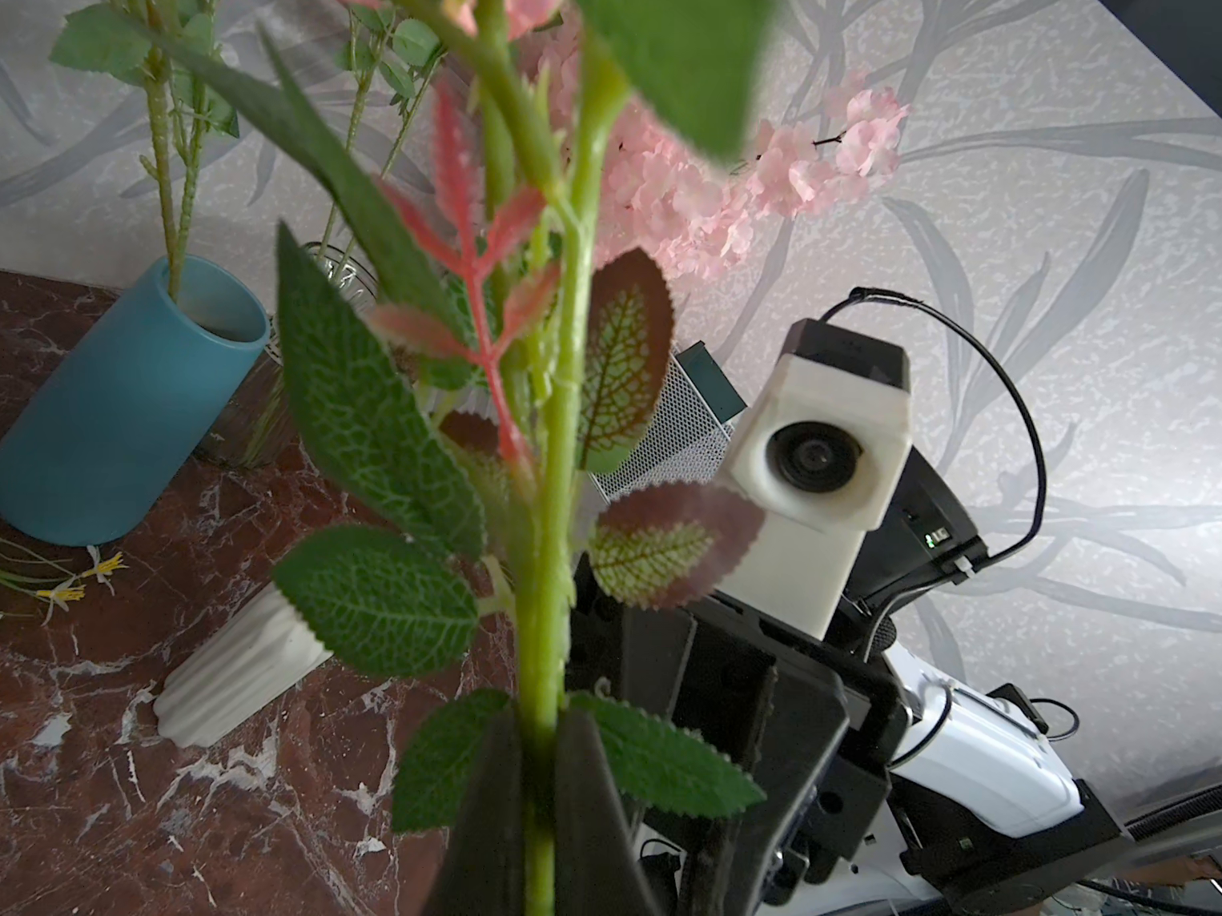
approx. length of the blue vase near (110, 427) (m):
0.221
